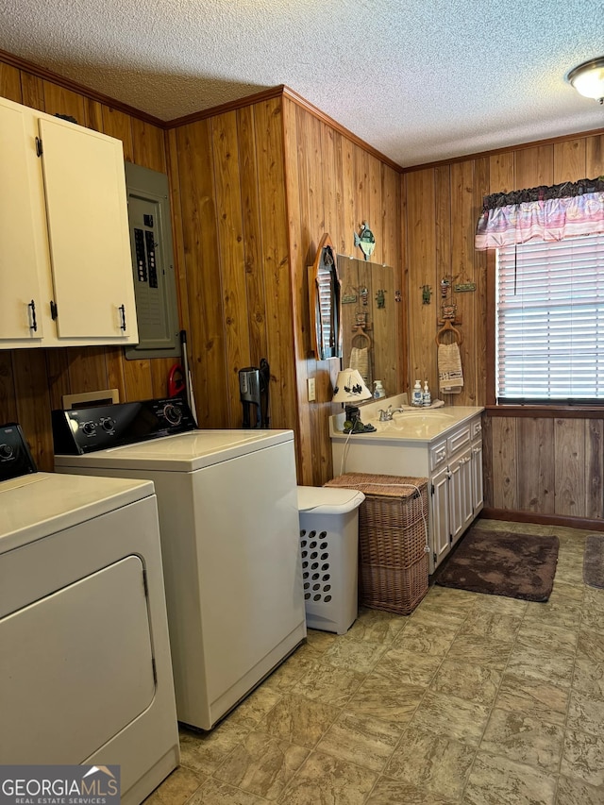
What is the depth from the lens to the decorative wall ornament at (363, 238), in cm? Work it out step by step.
Edges: (364, 221), (368, 260)
Real span parallel to the image plane ≈ 25.8 cm
Span in pixels = √((368 - 364)² + (260 - 221)²) = 39 px
Focal length ≈ 560 px
Distance from the camera = focal length × real span / span in pixels = 560 × 25.8 / 39 = 370.5 cm
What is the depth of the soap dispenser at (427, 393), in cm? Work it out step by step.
Edges: (426, 380), (426, 406)
Real span parallel to the image plane ≈ 19.8 cm
Span in pixels = 406 - 380 = 26 px
Distance from the camera = focal length × real span / span in pixels = 560 × 19.8 / 26 = 426.5 cm
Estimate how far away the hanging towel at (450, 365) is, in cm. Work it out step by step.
Edges: (448, 343), (451, 394)
Real span parallel to the image plane ≈ 38.0 cm
Span in pixels = √((451 - 448)² + (394 - 343)²) = 51 px
Distance from the camera = focal length × real span / span in pixels = 560 × 38.0 / 51 = 417.3 cm
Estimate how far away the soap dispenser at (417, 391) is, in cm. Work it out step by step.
Edges: (417, 379), (417, 406)
Real span parallel to the image plane ≈ 19.7 cm
Span in pixels = 406 - 379 = 27 px
Distance from the camera = focal length × real span / span in pixels = 560 × 19.7 / 27 = 408.6 cm
